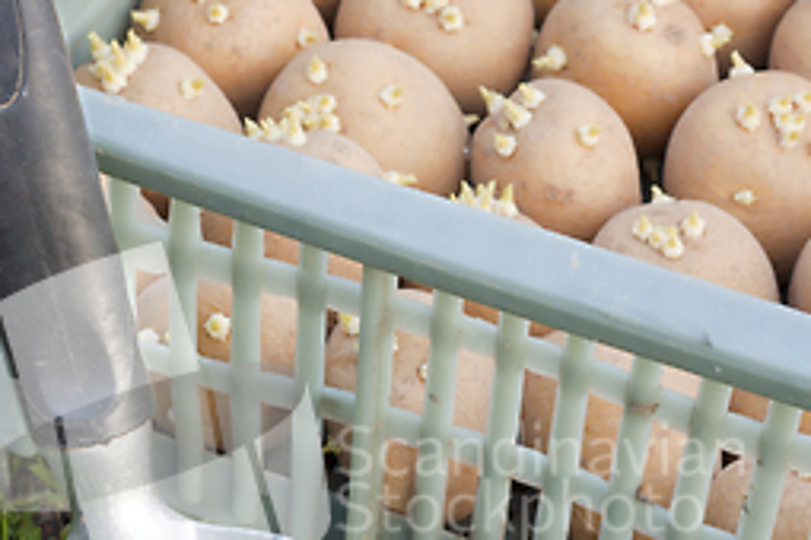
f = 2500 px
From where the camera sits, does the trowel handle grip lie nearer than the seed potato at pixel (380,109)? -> Yes
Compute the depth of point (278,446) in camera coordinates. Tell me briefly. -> Estimated at 24.4 inches.
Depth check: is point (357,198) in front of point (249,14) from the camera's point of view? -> Yes
